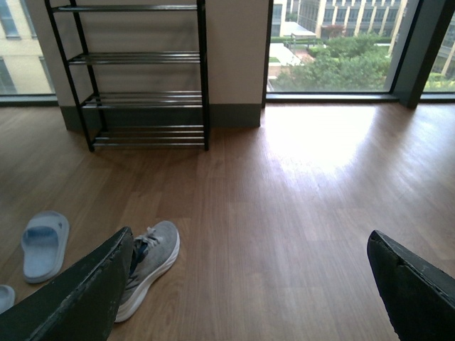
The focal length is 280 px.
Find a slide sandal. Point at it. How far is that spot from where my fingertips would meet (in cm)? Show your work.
Where the fingertips would meet: at (249, 237), depth: about 10.0 cm
Slide sandal: at (45, 237), depth: about 72.6 cm
Forward = object depth - fingertip depth = 72.6 - 10.0 = 62.6 cm
Right of the fingertips: about -48.0 cm
Down from the fingertips: about 14.2 cm
Distance = sqrt(forward^2 + right^2 + down^2) = sqrt(62.6^2 + (-48.0)^2 + 14.2^2) = 80.2 cm
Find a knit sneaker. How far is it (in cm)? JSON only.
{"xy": [155, 249], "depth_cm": 64.7}
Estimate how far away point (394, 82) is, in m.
1.67
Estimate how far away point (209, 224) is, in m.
0.81
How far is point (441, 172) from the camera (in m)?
1.04
